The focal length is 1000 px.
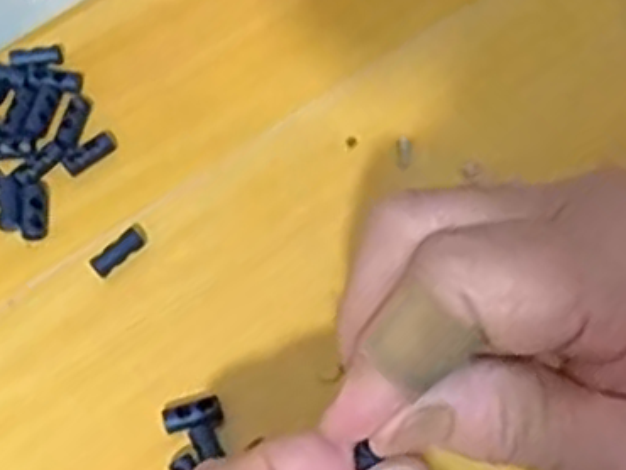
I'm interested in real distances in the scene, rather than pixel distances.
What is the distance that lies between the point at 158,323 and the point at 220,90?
0.09m

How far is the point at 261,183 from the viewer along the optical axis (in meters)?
0.35

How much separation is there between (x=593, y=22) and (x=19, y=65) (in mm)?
211

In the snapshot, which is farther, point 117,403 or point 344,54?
point 344,54

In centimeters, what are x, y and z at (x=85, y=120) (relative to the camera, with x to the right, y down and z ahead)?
(-8.1, -4.1, 35.4)

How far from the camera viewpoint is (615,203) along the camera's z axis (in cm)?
21.4

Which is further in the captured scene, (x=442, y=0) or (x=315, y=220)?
(x=442, y=0)

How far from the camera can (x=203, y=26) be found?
1.244 feet

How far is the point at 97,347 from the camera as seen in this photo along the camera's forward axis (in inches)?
12.57

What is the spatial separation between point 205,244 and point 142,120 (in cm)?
5.4

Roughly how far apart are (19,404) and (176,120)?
0.11 metres

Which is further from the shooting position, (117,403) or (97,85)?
(97,85)

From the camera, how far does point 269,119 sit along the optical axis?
1.176 feet

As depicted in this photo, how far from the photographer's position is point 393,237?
224 millimetres

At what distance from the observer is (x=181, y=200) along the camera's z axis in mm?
342

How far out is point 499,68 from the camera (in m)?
0.36

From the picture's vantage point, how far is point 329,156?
1.153ft

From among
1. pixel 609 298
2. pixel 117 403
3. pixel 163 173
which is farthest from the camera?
pixel 163 173

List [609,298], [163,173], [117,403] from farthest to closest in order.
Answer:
[163,173], [117,403], [609,298]

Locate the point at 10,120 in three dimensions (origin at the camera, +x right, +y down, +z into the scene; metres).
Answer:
(-0.106, -0.040, 0.348)

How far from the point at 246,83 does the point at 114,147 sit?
54mm

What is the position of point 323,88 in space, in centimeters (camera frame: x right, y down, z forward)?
(0.4, -5.3, 36.4)

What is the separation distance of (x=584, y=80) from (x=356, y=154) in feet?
0.29
